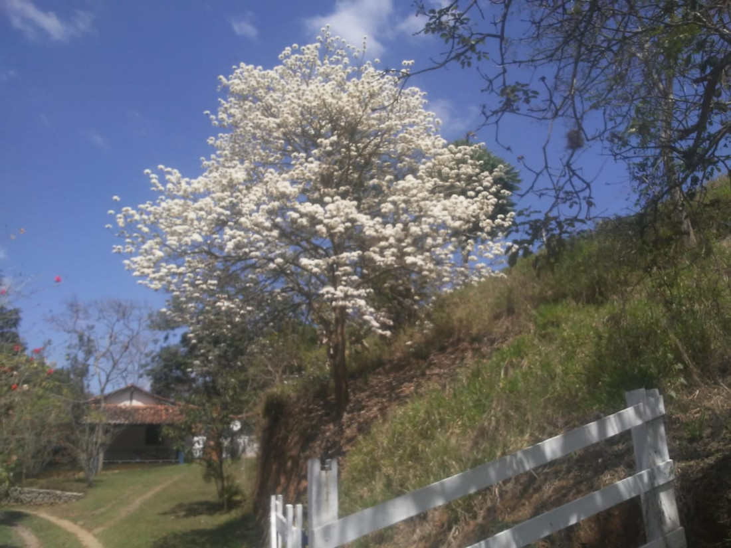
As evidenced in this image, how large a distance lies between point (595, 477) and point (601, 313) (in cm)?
358

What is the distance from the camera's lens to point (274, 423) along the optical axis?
15.2 meters

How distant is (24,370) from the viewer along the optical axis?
11.6m

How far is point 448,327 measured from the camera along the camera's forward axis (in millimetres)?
12617

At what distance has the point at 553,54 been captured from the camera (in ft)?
22.7

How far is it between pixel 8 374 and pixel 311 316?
5051 millimetres

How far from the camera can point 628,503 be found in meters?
4.93

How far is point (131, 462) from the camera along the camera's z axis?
153 ft

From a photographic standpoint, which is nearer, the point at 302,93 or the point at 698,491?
the point at 698,491

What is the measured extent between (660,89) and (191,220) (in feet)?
25.8

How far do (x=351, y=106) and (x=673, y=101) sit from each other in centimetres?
728

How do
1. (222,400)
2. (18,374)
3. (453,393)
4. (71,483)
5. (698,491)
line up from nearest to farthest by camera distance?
(698,491) < (453,393) < (18,374) < (222,400) < (71,483)

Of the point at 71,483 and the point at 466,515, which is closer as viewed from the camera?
the point at 466,515

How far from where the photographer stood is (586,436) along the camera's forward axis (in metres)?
4.47

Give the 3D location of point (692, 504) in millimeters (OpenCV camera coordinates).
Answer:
(2177, 1537, 4703)

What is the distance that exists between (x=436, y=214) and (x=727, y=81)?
5.93 m

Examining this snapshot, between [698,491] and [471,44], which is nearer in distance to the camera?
[698,491]

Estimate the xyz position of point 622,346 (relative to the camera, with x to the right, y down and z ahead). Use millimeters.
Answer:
(2420, 682, 6648)

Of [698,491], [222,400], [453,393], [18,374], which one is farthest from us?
[222,400]

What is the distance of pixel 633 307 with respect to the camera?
25.3ft

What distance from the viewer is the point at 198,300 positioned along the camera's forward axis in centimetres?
1225

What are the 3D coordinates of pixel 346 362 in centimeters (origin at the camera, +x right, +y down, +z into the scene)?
(-38, 177, 1412)

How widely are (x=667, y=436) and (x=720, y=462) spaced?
23.5 inches
